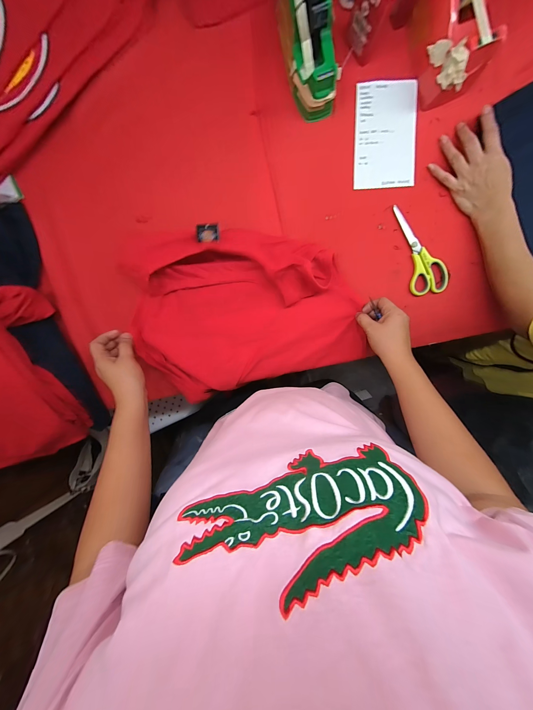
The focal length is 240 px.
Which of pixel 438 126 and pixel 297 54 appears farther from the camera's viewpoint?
pixel 438 126

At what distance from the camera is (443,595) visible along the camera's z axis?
0.148 metres

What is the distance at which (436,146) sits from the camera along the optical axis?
1.453 feet

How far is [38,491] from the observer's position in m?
0.651

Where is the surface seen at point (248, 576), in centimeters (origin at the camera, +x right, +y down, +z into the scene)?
(-1.2, 15.5, 17.1)

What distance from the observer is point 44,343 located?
1.603 ft

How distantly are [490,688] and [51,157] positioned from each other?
2.657 ft

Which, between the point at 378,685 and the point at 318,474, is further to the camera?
the point at 318,474

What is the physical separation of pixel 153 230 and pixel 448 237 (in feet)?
1.903

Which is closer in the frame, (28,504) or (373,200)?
(373,200)

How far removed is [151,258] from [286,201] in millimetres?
284

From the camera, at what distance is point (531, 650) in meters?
0.132

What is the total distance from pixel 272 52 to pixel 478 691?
74.7 centimetres

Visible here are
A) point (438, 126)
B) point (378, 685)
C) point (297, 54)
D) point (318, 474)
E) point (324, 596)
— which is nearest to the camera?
point (378, 685)

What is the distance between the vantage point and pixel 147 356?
20.49 inches

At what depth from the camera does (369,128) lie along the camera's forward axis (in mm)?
442

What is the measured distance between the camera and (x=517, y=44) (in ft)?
1.377

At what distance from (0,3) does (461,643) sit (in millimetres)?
916

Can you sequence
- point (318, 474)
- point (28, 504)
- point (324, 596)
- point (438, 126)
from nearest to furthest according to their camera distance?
point (324, 596) → point (318, 474) → point (438, 126) → point (28, 504)

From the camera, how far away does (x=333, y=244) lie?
48.4 cm

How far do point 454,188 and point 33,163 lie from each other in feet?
2.565

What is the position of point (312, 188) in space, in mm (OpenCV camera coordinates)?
(87, -315, 461)

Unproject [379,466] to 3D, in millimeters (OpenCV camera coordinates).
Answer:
(102, 101, 221)
